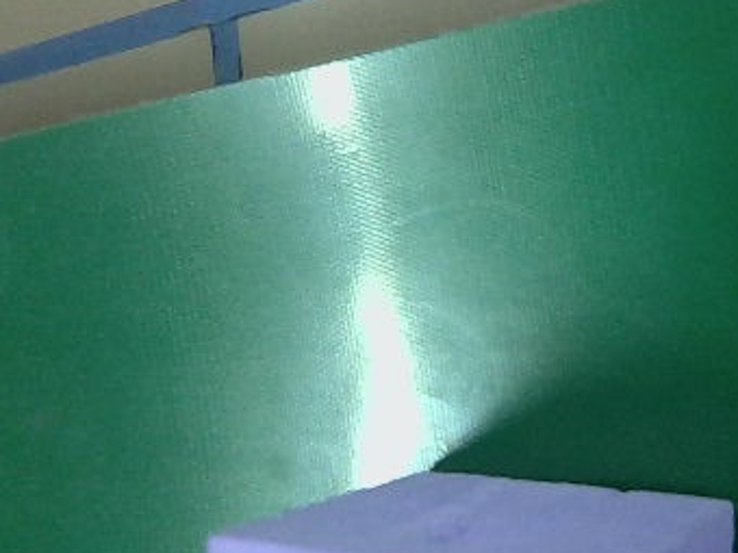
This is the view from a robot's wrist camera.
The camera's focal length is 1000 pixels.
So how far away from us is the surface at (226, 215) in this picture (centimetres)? 21.1 centimetres
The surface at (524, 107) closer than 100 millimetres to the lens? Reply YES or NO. NO
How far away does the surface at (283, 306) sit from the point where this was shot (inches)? 8.1 inches
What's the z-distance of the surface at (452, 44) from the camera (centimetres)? 18.3 centimetres
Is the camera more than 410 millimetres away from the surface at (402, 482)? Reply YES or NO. NO
